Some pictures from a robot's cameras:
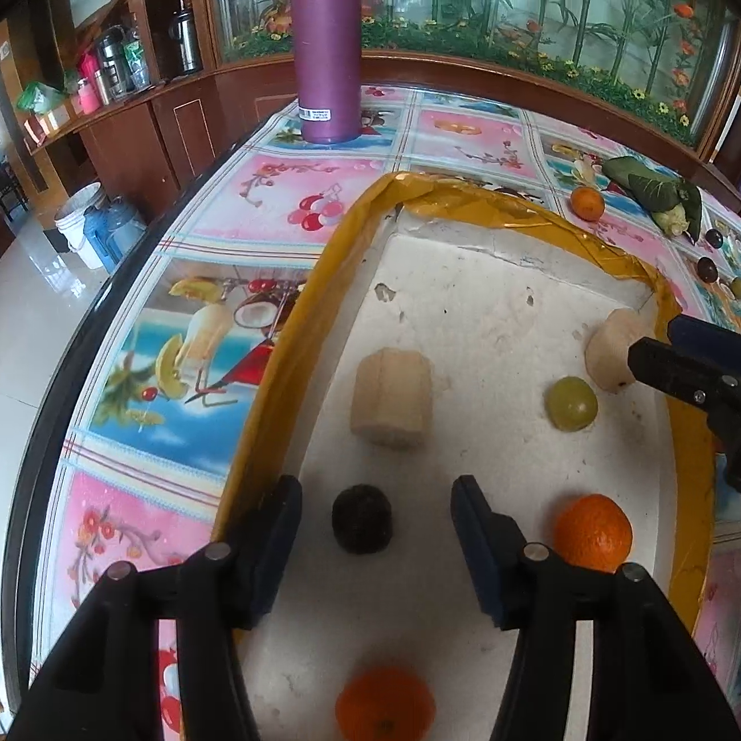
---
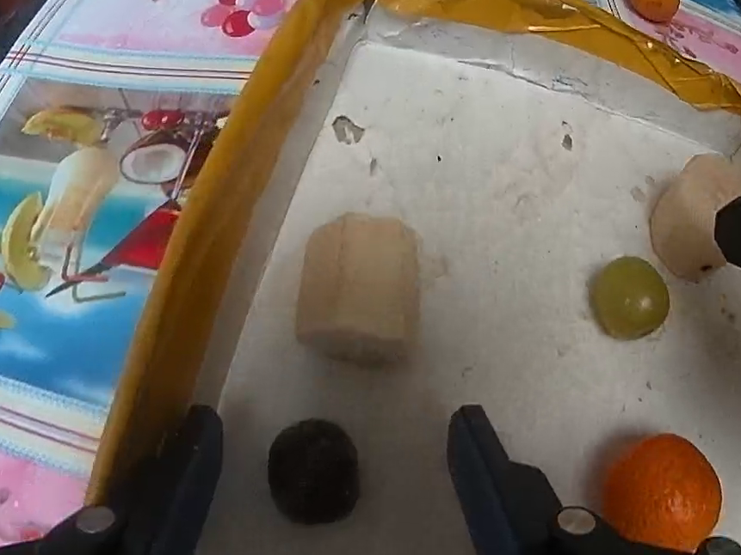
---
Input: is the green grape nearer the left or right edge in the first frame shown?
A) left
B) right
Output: B) right
